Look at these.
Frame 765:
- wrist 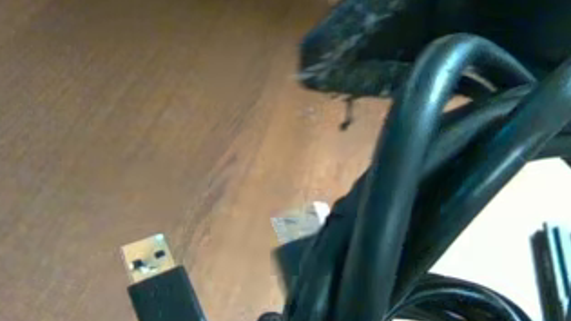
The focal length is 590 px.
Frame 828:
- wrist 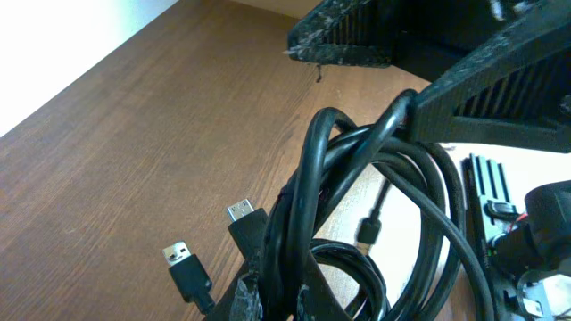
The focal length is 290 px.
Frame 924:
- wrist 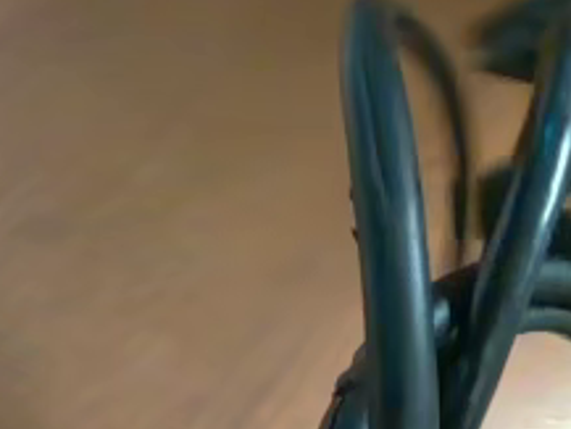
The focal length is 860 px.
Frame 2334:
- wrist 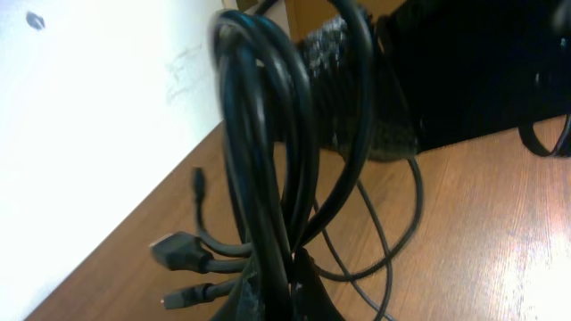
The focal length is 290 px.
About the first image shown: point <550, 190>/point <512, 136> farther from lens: Point <550, 190>
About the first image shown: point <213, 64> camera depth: 69.5 centimeters
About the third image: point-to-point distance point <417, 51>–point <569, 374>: 26.3 centimeters
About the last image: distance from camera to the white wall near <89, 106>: 44.8 centimeters
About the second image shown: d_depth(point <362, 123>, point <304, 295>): 50.3 centimeters
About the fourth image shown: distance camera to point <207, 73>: 63.7 centimeters
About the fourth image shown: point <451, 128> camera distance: 10.6 centimeters
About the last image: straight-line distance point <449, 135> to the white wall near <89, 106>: 50.6 centimeters
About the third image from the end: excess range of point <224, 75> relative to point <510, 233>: 23.4 centimeters
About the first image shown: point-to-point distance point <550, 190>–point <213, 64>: 41.9 centimeters
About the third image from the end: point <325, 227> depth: 42.3 centimeters
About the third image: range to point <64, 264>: 44.8 centimeters
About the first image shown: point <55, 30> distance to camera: 68.0 centimeters
